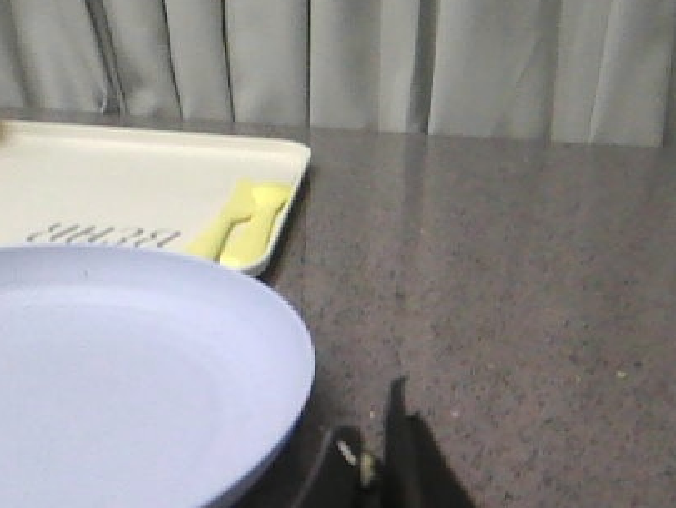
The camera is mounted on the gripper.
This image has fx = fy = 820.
> In this picture, how far from the camera is pixel <590, 445>? Answer in metres. No need to be exact. Just the number.
0.32
> Guess how far pixel <157, 370> is from the lens. Answer in metres. No need to be exact. Just the number.
0.36
> Depth of pixel <533, 52> from the viewer? Answer in metres. No need to be exact. Just the number.
0.72
> 1m — is pixel <87, 169> closer than that to the camera?
Yep.
> Please tell me the depth of pixel <545, 380> as seen from the camera. Answer in metres. No need to be exact. Just the number.
0.36
> How much distance separates the camera from pixel <303, 94>? Answer in metres. No need to be exact. Just the number.
0.77
> Would you say pixel <585, 303> sits under 0.8m away from the camera?
Yep.
> In the actual world, pixel <303, 94> is how far from pixel <585, 303>? Answer in metres. No need to be exact. Just the number.
0.41
